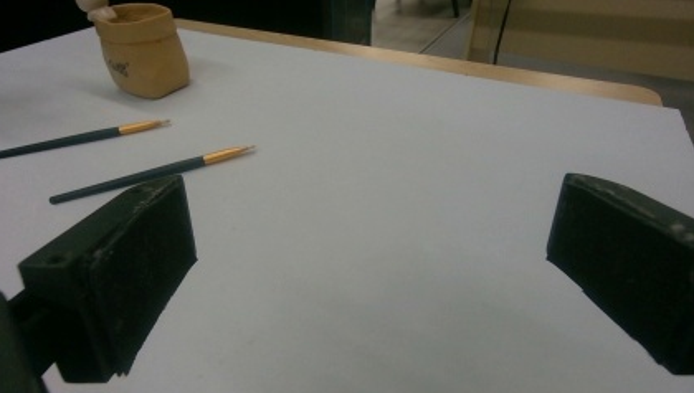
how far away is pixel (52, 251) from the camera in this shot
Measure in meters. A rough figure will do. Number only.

0.06

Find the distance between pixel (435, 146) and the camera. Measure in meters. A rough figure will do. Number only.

0.30

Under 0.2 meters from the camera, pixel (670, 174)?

No.

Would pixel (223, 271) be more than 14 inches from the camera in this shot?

No.

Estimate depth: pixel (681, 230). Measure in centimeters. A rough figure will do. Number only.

6

